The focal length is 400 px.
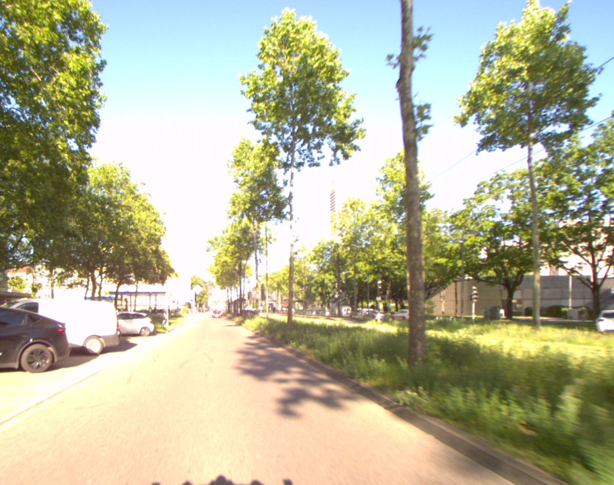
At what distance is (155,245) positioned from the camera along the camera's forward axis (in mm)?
40911

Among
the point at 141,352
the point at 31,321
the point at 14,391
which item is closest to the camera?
the point at 14,391

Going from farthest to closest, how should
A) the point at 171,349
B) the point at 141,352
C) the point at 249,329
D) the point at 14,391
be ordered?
the point at 249,329 → the point at 171,349 → the point at 141,352 → the point at 14,391

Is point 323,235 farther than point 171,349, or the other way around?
point 323,235

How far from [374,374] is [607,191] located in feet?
98.5

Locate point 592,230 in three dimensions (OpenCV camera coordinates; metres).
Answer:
(21.33, -0.45, 38.25)

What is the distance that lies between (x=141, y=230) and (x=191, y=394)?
132 feet

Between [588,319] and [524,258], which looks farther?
[588,319]

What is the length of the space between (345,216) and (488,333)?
28.4 m

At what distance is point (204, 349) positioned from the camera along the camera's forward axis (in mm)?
15245

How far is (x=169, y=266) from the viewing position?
49.5m

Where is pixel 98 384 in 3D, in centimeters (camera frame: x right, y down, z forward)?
(-468, 314, 798)

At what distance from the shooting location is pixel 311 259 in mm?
59578

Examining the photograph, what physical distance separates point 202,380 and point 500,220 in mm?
45249

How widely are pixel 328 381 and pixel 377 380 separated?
5.59 feet

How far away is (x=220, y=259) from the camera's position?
5586 cm

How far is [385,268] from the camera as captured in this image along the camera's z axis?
73700 mm

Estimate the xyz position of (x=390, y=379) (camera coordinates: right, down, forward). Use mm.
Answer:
(1428, 2475, 7509)

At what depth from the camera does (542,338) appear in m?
18.0

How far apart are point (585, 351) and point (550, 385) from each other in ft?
31.5

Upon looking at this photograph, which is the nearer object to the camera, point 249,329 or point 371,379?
point 371,379

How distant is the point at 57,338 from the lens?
874cm

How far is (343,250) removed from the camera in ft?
166
